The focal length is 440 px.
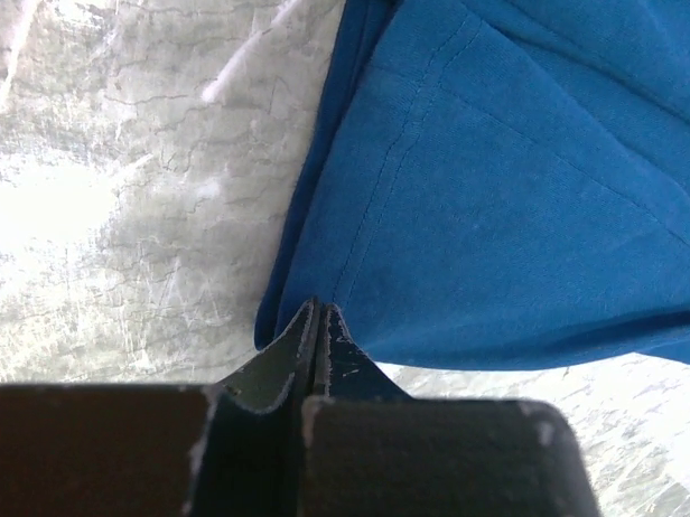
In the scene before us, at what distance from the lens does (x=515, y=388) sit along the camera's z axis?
0.23 m

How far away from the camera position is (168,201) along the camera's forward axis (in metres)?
0.13

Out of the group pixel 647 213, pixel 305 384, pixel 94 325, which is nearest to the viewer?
pixel 305 384

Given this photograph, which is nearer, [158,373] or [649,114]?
[158,373]

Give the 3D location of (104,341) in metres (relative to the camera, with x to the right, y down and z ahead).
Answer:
(-0.081, 0.028, 0.146)

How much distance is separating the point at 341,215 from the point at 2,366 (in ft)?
0.40

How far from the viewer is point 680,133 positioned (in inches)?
7.35

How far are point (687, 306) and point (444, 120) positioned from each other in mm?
187

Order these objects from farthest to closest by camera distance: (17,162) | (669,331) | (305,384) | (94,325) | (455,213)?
(669,331) > (455,213) > (94,325) > (17,162) > (305,384)

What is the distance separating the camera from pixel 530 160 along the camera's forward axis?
0.17m

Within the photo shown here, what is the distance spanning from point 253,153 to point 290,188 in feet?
0.06

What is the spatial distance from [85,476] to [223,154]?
0.12 meters

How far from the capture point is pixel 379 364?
0.19 metres

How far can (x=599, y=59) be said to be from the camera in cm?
15.9

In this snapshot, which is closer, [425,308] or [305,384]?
[305,384]

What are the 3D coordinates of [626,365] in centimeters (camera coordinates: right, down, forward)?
(16.9, 6.4, 26.2)

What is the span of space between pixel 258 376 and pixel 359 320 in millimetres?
91

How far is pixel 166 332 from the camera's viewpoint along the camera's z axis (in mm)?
152

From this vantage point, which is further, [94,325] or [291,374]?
[94,325]

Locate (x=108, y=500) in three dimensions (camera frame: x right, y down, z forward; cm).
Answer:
(-1.6, 1.6, 2.9)

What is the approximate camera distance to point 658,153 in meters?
0.19

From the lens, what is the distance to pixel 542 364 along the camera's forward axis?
221 mm

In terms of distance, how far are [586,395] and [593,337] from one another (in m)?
0.06
